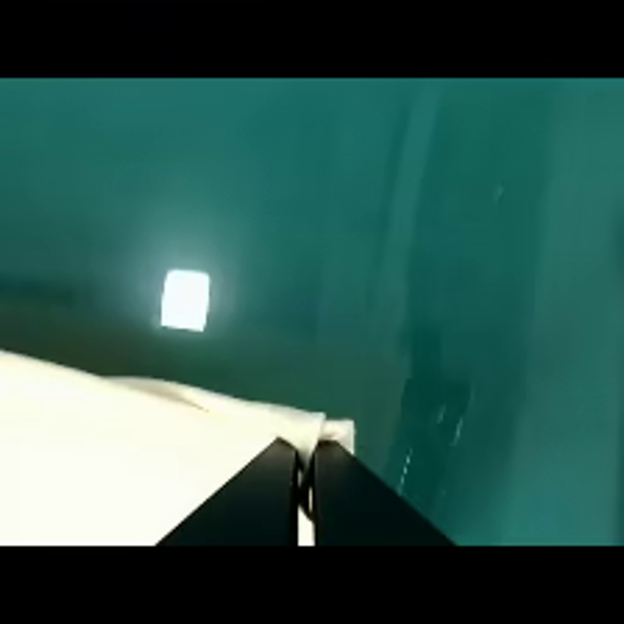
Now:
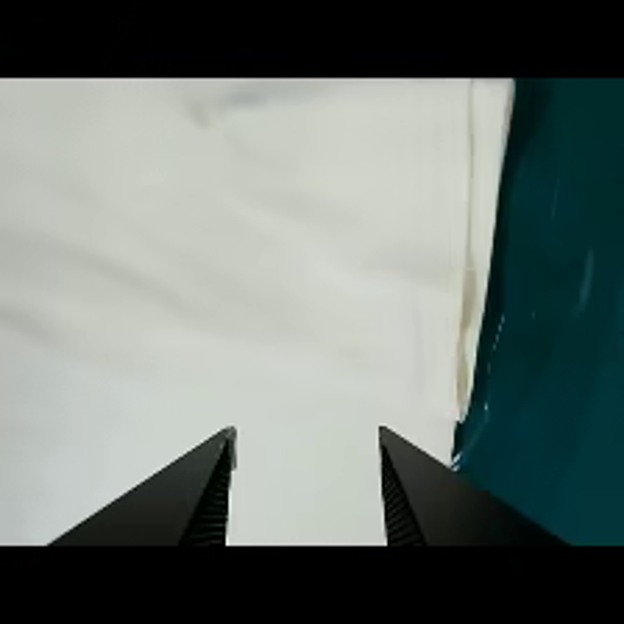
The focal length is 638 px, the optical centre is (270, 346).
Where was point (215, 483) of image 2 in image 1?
on the gripper
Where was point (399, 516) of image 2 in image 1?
on the gripper
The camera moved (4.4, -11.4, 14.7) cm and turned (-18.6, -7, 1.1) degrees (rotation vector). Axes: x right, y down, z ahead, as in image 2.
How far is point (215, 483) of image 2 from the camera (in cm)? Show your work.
Same point in image 1: it moves with the camera, so can't triangulate
Depth by eye ≈ 14.3 cm
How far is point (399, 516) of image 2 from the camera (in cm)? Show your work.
Same point in image 1: it moves with the camera, so can't triangulate
Depth by eye ≈ 14.4 cm
